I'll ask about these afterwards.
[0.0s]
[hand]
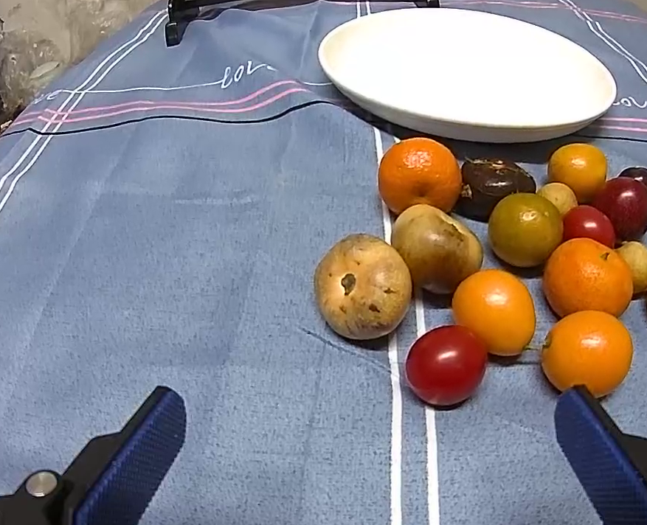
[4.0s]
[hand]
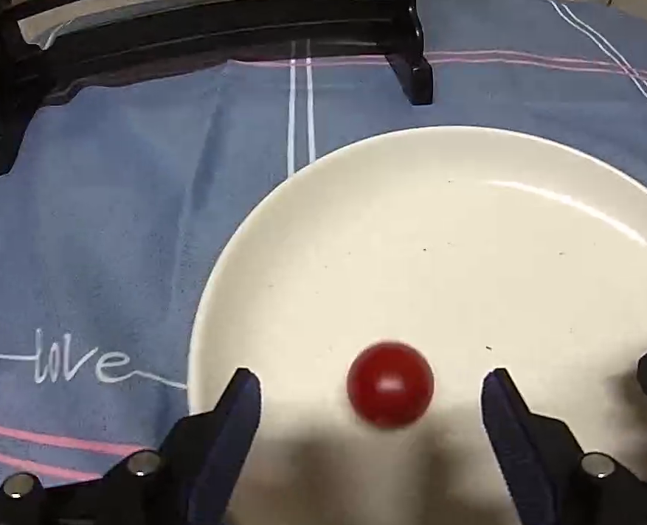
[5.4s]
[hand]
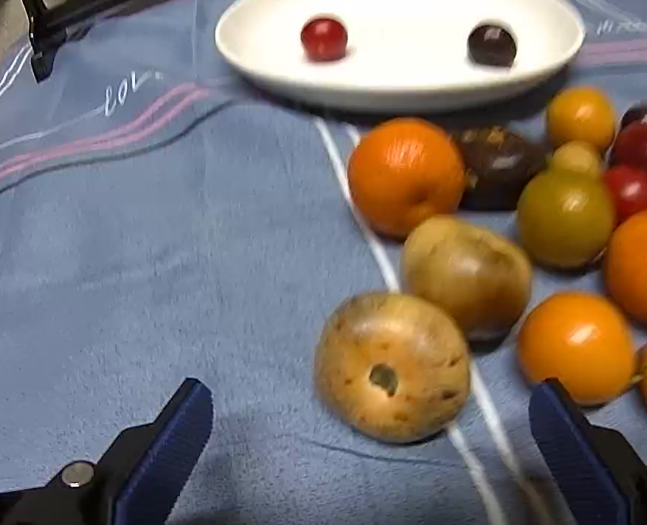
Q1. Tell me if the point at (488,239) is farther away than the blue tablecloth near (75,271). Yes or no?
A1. no

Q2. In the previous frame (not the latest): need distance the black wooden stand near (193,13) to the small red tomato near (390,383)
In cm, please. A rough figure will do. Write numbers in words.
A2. thirty-one centimetres

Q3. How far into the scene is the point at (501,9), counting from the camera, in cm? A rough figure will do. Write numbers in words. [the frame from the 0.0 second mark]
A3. fifty centimetres

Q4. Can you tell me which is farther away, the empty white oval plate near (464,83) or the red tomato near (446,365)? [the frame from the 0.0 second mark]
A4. the empty white oval plate

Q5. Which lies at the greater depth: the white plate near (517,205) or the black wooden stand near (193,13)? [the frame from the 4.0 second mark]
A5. the black wooden stand

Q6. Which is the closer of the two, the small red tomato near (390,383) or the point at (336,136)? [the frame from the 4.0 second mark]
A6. the small red tomato near (390,383)

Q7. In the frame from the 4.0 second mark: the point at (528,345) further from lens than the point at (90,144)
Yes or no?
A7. no

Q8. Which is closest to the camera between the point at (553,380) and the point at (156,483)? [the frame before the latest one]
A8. the point at (156,483)

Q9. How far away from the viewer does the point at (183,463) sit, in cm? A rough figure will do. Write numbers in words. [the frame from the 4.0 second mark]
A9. eight centimetres

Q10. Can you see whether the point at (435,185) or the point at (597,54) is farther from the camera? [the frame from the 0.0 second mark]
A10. the point at (597,54)

